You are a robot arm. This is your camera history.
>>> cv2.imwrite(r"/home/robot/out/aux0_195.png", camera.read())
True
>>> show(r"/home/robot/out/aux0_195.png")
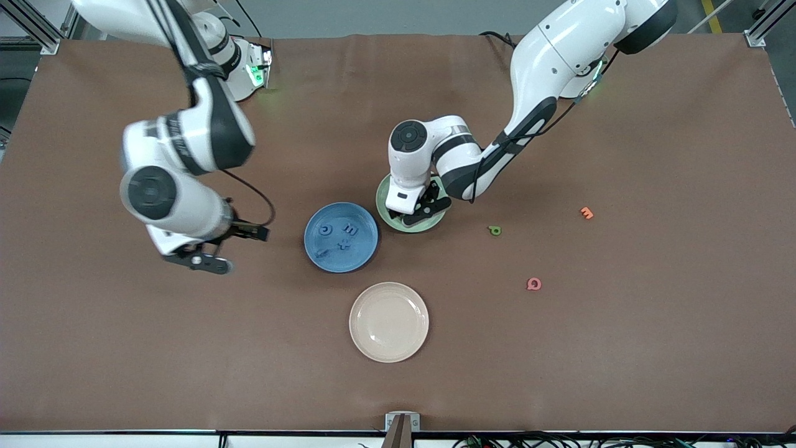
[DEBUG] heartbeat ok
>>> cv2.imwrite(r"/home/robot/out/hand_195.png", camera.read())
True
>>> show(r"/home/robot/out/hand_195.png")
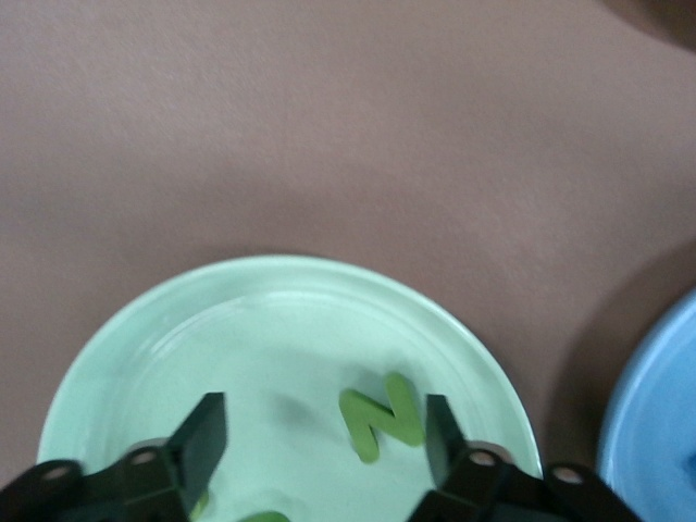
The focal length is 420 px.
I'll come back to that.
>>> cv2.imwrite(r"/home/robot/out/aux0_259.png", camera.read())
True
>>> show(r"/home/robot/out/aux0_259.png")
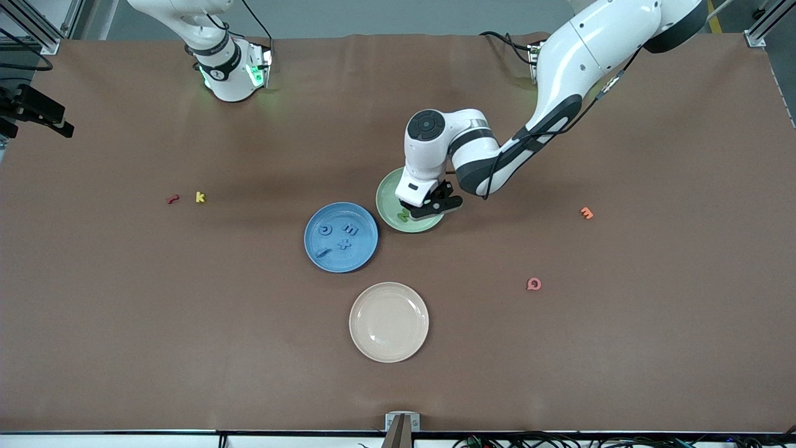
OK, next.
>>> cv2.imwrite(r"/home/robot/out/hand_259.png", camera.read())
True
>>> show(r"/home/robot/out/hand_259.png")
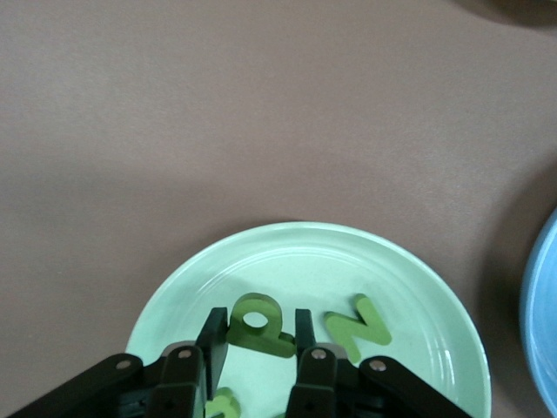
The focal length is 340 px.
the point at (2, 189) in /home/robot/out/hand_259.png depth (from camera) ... 202mm
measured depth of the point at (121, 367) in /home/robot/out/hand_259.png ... 107mm
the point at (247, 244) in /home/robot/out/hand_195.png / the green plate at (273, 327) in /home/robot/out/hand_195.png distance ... 37mm
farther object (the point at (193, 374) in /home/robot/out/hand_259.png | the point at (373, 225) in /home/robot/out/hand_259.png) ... The point at (373, 225) in /home/robot/out/hand_259.png
